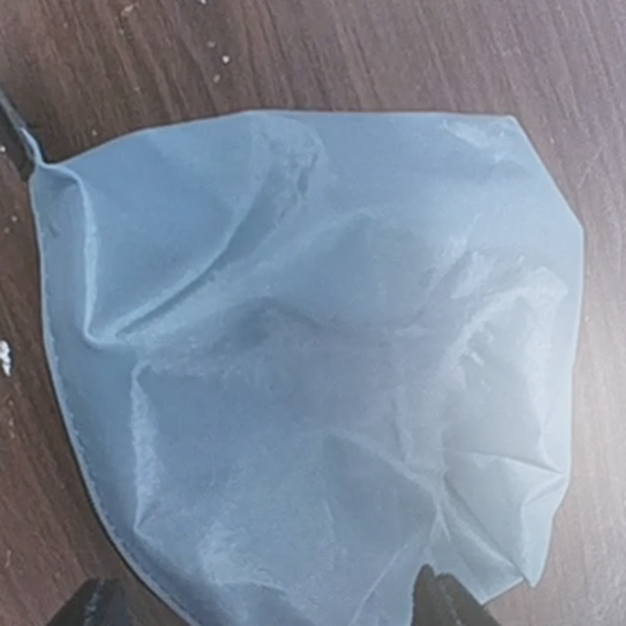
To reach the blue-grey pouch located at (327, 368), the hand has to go right.
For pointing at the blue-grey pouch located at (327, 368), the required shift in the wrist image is up.
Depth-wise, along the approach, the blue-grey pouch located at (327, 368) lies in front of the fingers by 4.9 cm.
